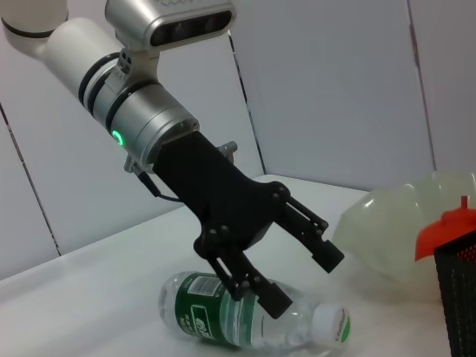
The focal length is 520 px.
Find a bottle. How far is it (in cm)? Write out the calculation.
Location: (196, 307)
Edges: (158, 302), (349, 326)
Size in the image = √((349 - 158)² + (326 - 302)²) = 193 px
Real size ≈ 17.5 cm
Distance = focal length · real size / size in the image = 520 · 17.5 / 193 = 47.2 cm
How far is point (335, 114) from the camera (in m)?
0.75
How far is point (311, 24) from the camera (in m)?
0.72
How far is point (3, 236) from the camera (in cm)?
84.3
